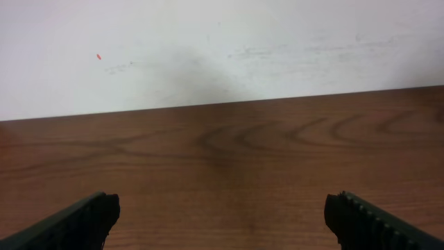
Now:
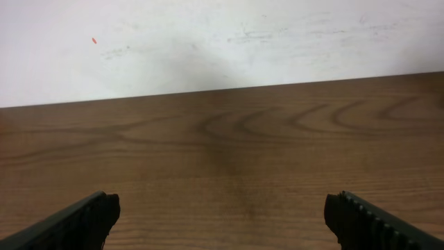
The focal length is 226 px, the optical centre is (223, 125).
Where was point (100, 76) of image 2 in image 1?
[103, 90]
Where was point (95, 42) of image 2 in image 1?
[99, 58]
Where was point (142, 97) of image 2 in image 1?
[144, 110]
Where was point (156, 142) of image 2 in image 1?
[157, 155]
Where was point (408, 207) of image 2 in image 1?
[409, 221]
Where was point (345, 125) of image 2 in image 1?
[344, 138]
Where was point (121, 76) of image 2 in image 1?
[123, 90]
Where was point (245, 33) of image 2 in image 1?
[246, 50]
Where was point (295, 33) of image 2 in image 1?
[294, 50]
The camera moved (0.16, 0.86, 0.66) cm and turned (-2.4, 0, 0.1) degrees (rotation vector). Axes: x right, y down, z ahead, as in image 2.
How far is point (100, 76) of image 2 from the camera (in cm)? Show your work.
Match in image 1: (103, 90)
Lens distortion: small
Corrected for the turn = (103, 90) rotated by (2.4, 0, -0.1) degrees = (102, 80)
Disparity in y = 80 - 76 = 4 px, too small to triangulate
Depth ≈ 49.2 cm
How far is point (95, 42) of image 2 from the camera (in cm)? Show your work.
Match in image 1: (99, 58)
Lens distortion: small
Corrected for the turn = (99, 58) rotated by (2.4, 0, -0.1) degrees = (97, 48)
Disparity in y = 48 - 42 = 6 px, too small to triangulate
Depth ≈ 41.5 cm
